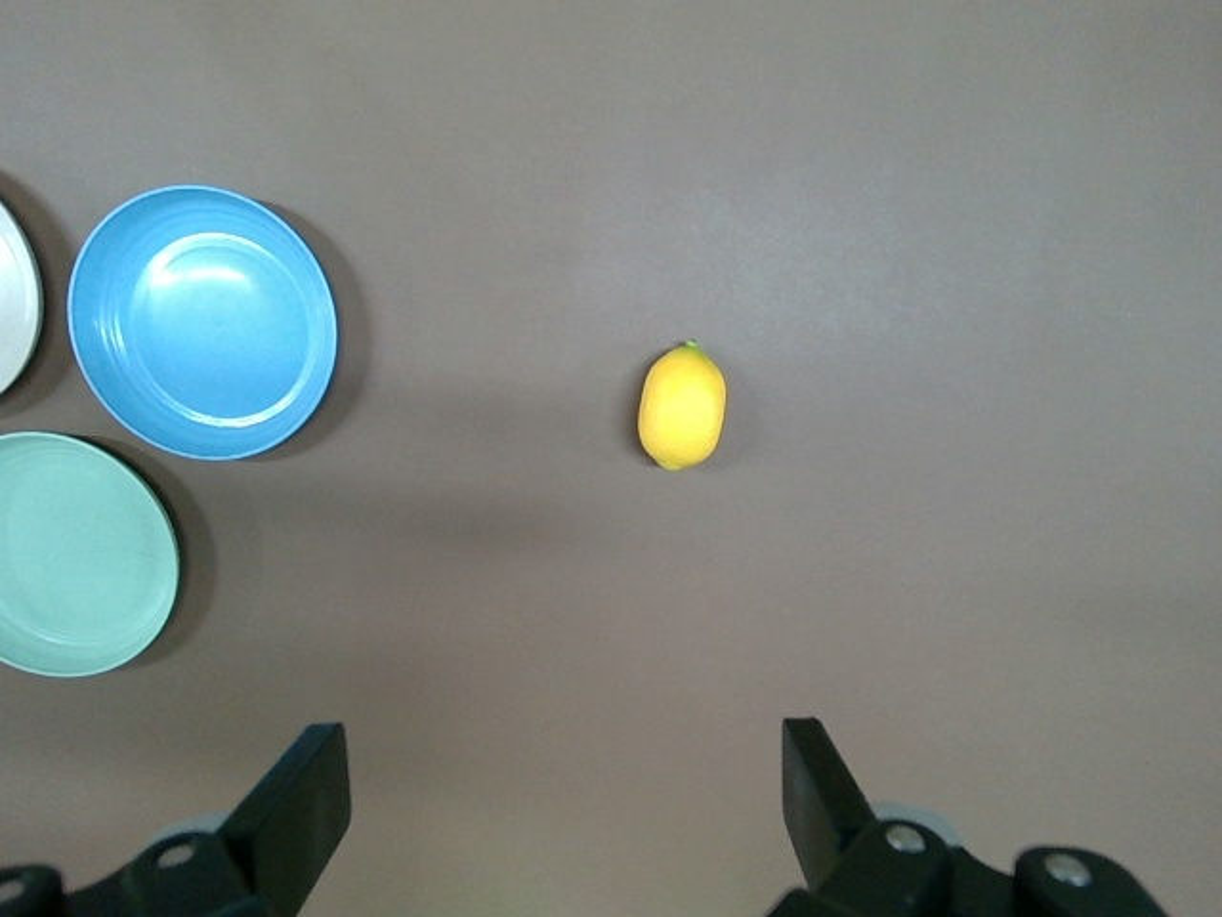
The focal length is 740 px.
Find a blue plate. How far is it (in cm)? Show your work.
Location: (201, 306)
Edges: (203, 188), (203, 457)
Span in pixels = 457 - 188 = 269 px
True span: about 19.8 cm
Depth = focal length * true span / span in pixels = 740 * 19.8 / 269 = 54.5 cm
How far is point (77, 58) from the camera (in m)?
0.535
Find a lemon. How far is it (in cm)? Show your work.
Location: (680, 415)
Edges: (672, 469), (693, 341)
Span in pixels = sqrt((693 - 672)^2 + (469 - 341)^2) = 130 px
True span: about 9.4 cm
Depth = focal length * true span / span in pixels = 740 * 9.4 / 130 = 53.5 cm
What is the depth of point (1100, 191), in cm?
53.0
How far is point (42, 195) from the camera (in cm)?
55.2
